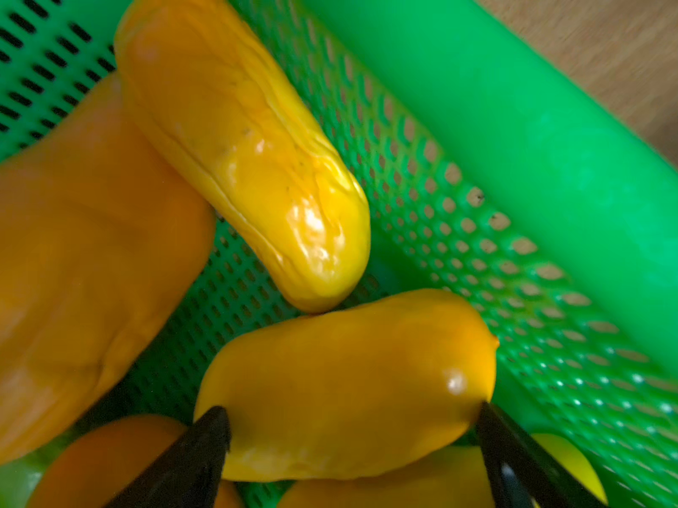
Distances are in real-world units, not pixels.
As the crow flies, the spot at (x=220, y=302) to the spot at (x=74, y=381) is 5.8 cm.
From the lens, the spot at (x=667, y=17) is about 12.8 cm away.
The spot at (x=220, y=302) is at a depth of 14.5 cm.
The spot at (x=667, y=17) and the spot at (x=650, y=29) sit about 0.9 cm from each other.
Measured in 3D, the distance from the spot at (x=26, y=278) to the spot at (x=294, y=146) is 8.7 cm.
Between the spot at (x=74, y=381) and the spot at (x=650, y=29), the lens is nearest to the spot at (x=74, y=381).
Measured from the camera, the spot at (x=26, y=278) is 8.7 cm away.
The estimated depth of the spot at (x=294, y=146) from the camera is 8.8 cm.
